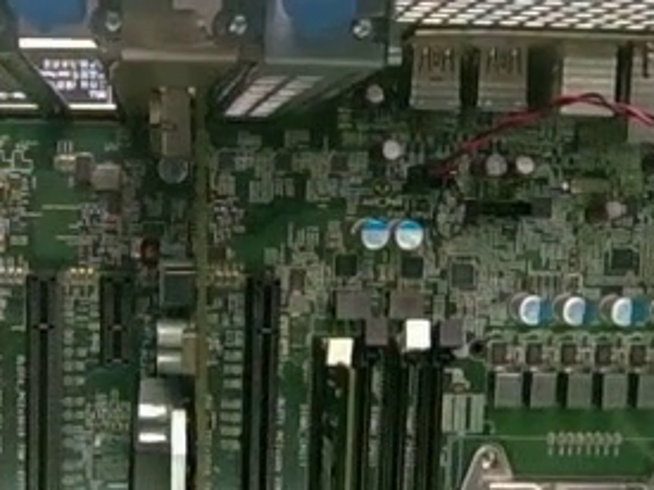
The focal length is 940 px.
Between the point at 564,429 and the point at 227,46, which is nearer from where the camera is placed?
the point at 227,46

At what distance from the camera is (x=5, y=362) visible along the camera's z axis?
0.254 metres

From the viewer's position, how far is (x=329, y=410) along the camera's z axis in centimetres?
26.8

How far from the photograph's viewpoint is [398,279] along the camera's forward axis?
0.899 ft

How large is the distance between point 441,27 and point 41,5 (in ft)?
0.394

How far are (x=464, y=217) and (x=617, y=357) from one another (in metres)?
0.061

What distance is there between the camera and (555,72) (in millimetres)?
255

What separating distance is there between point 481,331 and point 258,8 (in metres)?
0.150

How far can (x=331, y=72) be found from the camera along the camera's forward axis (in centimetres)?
16.8

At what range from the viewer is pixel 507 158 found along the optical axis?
10.83 inches

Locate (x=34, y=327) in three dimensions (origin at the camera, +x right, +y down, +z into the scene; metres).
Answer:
(-0.082, 0.023, 0.253)

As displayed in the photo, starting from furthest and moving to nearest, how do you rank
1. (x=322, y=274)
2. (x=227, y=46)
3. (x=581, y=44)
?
(x=322, y=274) → (x=581, y=44) → (x=227, y=46)

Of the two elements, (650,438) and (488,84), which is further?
(650,438)

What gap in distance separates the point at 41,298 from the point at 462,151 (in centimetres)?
12.2

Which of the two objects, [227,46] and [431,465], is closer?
[227,46]

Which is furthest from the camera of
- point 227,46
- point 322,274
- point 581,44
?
point 322,274

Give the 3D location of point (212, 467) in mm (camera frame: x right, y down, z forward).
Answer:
(-33, 64, 265)

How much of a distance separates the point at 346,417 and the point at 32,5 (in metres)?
0.140

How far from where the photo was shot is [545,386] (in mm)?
278

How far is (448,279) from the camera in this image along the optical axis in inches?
10.89

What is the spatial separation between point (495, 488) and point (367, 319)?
0.063 meters

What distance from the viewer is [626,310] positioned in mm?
280

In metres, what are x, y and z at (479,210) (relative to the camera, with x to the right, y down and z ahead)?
(0.042, -0.009, 0.275)
